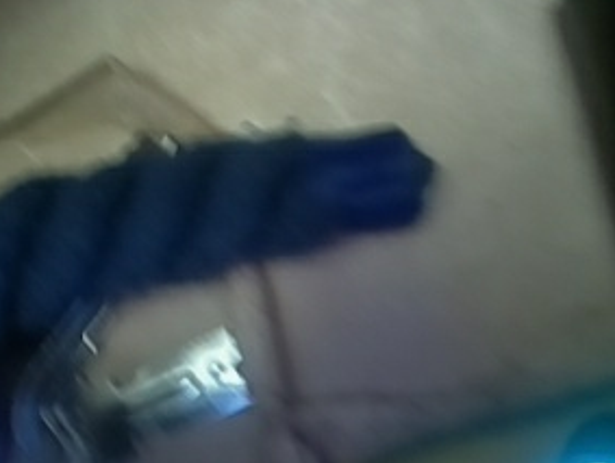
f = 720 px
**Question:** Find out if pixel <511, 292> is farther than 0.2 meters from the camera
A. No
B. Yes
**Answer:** A

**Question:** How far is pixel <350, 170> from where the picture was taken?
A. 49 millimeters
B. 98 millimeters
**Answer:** B

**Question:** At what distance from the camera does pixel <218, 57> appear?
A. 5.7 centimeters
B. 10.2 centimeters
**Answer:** B

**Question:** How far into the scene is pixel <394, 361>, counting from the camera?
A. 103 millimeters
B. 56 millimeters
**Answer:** A

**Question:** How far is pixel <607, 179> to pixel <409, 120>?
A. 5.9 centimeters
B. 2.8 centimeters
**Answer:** B

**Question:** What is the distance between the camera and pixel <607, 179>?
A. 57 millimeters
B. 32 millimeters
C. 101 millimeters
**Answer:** C

